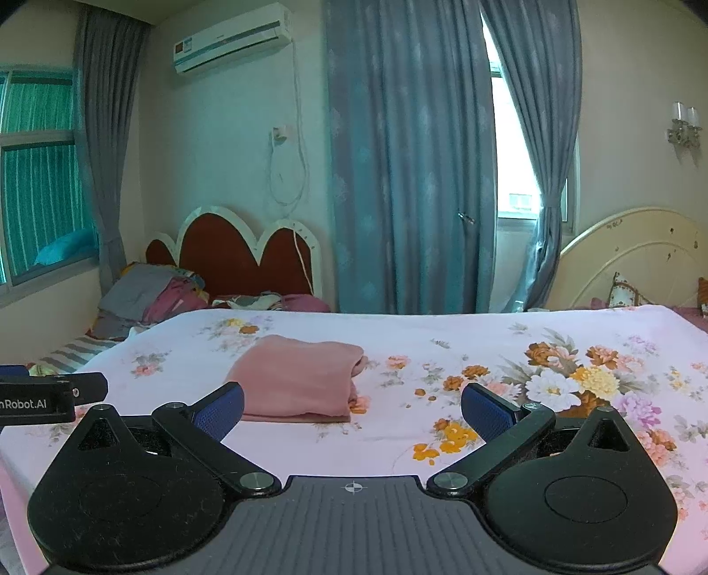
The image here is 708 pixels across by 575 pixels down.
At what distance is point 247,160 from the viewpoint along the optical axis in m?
1.810

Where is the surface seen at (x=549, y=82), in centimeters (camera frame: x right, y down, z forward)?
(102.1, -116.5, 120.4)

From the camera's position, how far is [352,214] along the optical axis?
1688 mm

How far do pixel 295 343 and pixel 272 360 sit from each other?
0.103 m

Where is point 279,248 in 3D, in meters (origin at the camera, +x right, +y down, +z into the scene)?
(-0.433, -0.331, 1.874)

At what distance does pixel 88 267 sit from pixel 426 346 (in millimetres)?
2199

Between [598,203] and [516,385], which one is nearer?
[516,385]

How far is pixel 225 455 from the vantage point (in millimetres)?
64

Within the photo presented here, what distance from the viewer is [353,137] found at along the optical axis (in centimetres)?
155.7

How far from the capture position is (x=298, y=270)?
6.176 ft

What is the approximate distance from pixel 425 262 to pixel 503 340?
96.6cm

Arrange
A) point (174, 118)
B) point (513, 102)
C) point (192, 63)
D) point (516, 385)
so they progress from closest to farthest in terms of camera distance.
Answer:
point (516, 385) → point (513, 102) → point (192, 63) → point (174, 118)

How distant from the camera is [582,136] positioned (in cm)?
132.1

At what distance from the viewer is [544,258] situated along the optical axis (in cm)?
149.2

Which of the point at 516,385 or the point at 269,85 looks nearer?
the point at 516,385

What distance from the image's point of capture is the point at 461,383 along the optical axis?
2.010 feet

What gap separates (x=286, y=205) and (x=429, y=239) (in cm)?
84.0

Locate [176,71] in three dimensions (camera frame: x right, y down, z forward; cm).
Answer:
(-129.6, -170.7, 168.9)

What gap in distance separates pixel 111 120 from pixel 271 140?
1300mm

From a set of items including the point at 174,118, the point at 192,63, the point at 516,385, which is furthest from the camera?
the point at 174,118

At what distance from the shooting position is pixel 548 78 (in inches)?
47.10

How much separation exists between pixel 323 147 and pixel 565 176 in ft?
4.358
